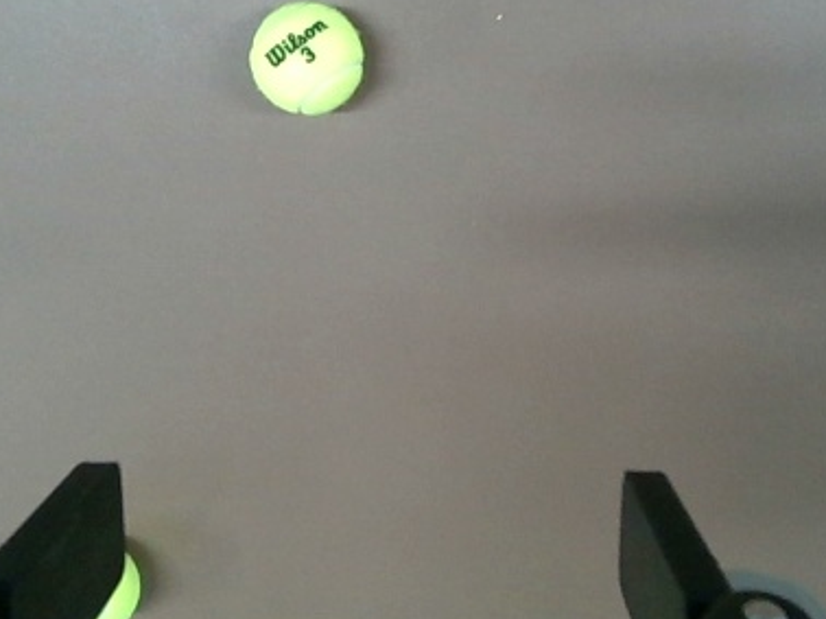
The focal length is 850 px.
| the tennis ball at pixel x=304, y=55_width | 68 millimetres |
